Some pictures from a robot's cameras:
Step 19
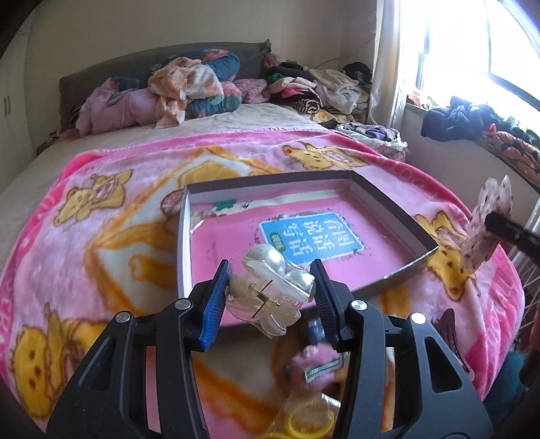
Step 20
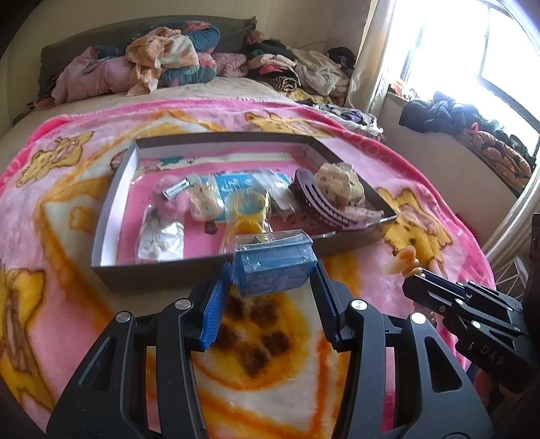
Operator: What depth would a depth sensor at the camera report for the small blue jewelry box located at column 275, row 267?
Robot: ~4.0 inches
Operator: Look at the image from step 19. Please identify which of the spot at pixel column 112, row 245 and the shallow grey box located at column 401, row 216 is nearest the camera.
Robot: The spot at pixel column 112, row 245
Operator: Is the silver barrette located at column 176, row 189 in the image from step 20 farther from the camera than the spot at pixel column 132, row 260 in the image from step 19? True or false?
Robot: False
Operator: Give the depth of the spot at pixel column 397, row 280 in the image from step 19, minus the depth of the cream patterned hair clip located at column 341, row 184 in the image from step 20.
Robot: -1.9 inches
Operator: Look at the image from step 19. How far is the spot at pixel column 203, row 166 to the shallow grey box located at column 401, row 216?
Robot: ~15.5 inches
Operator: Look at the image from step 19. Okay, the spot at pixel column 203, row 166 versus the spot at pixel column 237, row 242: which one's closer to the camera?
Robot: The spot at pixel column 237, row 242
